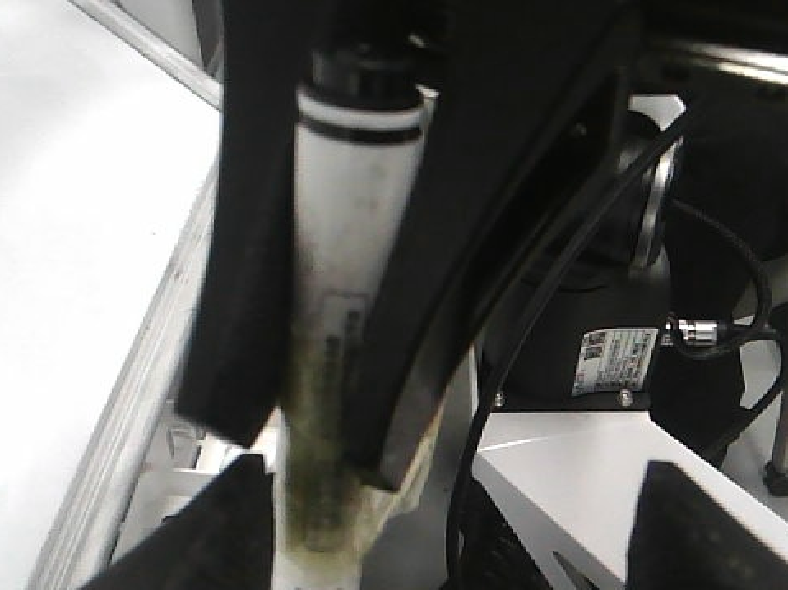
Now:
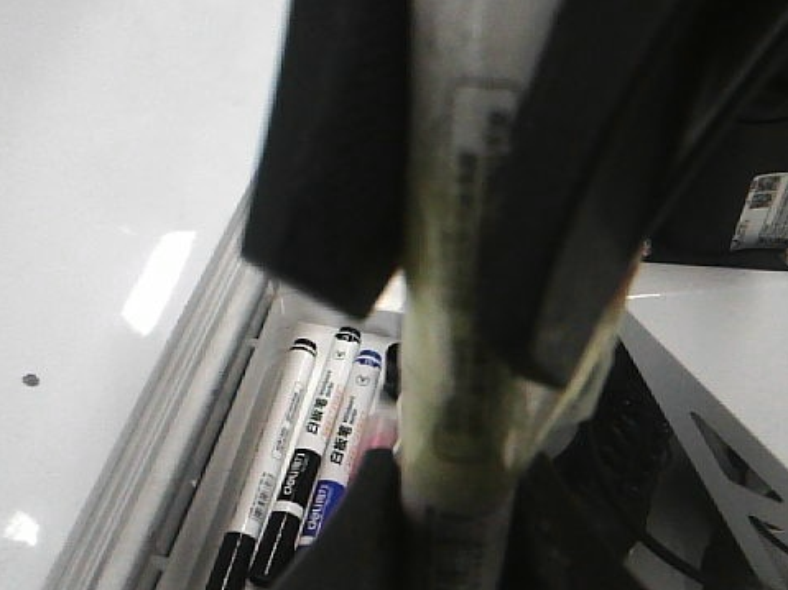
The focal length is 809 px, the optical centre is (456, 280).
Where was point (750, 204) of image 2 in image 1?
[584, 356]
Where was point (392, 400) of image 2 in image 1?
hidden
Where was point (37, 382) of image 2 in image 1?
out of view
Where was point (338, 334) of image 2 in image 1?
hidden
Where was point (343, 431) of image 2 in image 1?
out of view
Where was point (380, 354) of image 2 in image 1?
hidden
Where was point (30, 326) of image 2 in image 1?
out of view
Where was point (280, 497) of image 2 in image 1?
out of view
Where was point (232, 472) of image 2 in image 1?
out of view
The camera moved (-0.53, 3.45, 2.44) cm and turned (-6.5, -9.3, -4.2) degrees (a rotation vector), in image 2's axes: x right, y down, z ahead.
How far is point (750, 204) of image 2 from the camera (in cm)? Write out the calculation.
Match in image 1: (584, 356)
Lens distortion: small
Corrected for the turn = (584, 356) rotated by (6.5, 9.3, 4.2) degrees = (720, 279)
Parallax in y = 279 − 204 = 75 px
Pixels from centre = 279 − 280 = -1 px
Depth = (focal length × move down − pixels from centre × move ahead) / parallax = (809 × 3.45 − (-1) × 2.44) / 75 = (2791.05 − (-2.44)) / 75 = 2793.49 / 75 = 37.2 cm
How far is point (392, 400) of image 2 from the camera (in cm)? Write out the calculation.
Match in image 1: hidden, so can't triangulate
Depth ≈ 42.1 cm
